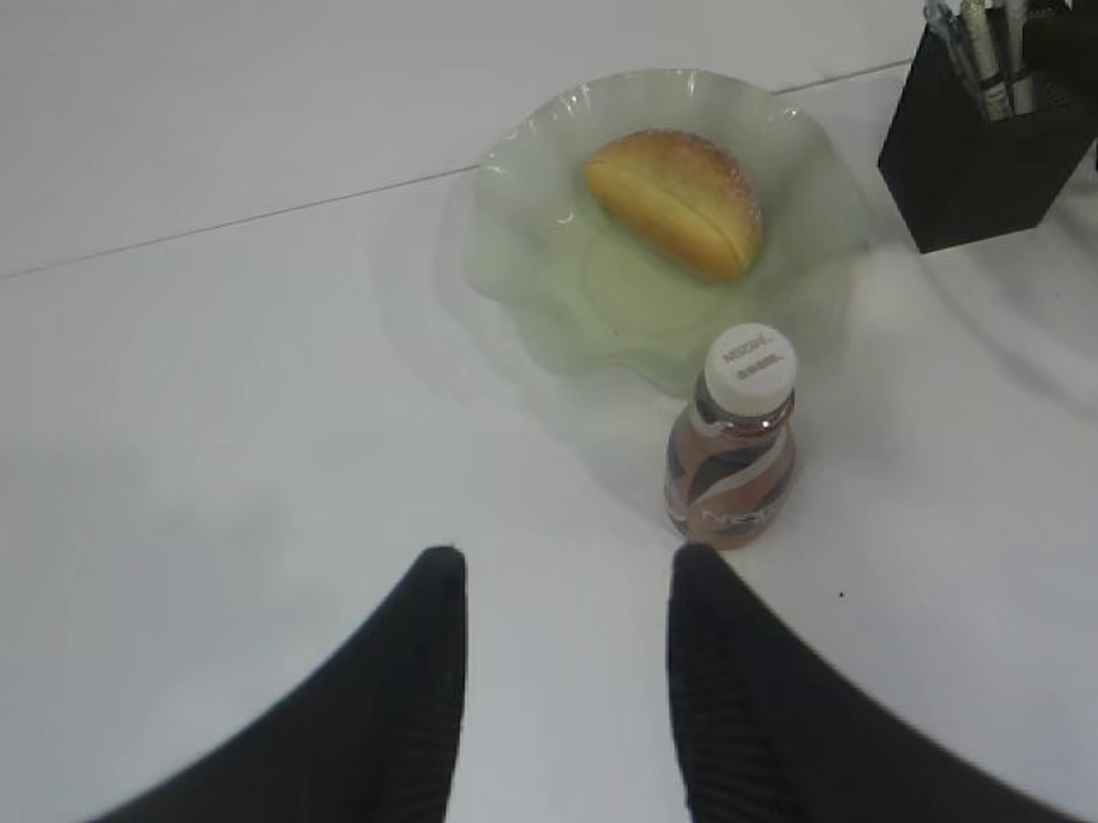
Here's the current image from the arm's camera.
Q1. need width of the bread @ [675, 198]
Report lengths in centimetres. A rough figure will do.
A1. Roughly 7 cm.

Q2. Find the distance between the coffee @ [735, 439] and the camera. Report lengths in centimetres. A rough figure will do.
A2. It's roughly 33 cm from the lens.

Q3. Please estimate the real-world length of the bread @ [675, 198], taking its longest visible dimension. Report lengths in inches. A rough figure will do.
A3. It's about 4 in long.

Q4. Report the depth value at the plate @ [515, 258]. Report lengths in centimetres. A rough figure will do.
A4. Approximately 49 cm.

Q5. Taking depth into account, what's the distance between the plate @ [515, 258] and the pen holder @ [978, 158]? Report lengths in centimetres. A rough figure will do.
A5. Roughly 25 cm.

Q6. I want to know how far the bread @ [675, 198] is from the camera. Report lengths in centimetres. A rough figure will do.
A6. It's 47 cm away.

